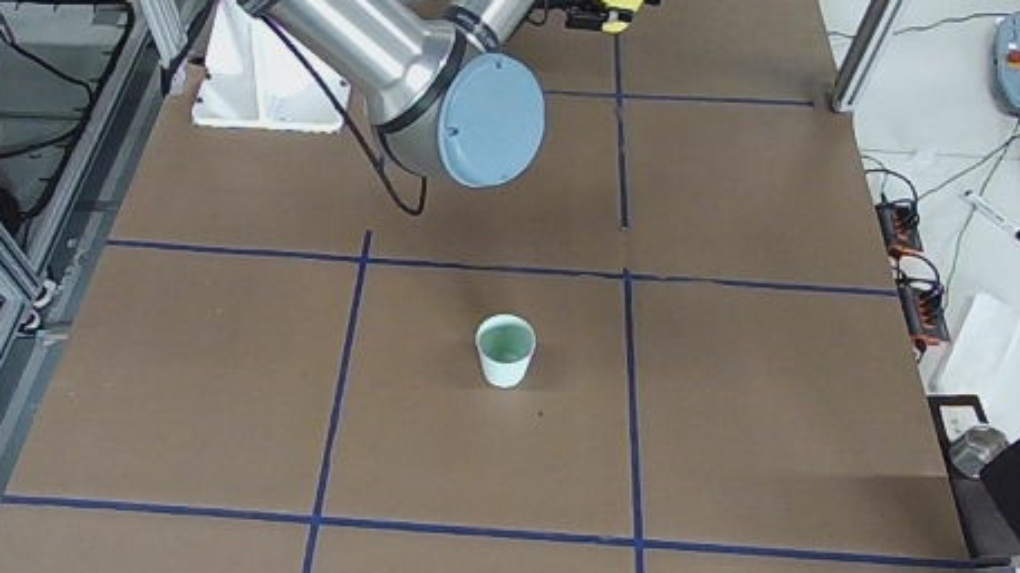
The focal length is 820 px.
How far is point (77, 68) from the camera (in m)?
2.581
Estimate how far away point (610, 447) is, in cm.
108.1
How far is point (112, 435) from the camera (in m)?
1.088
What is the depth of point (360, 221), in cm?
129.8
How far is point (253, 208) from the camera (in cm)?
131.0
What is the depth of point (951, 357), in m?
1.261
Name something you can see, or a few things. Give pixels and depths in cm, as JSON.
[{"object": "metal cup", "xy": [976, 444], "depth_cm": 109.6}, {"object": "orange black connector block", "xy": [920, 286], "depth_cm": 129.5}]
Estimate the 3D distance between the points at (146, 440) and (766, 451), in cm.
81.2
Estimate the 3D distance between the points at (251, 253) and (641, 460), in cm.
65.2
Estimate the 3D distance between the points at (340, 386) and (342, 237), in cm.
26.2
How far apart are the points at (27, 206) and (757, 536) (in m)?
2.059
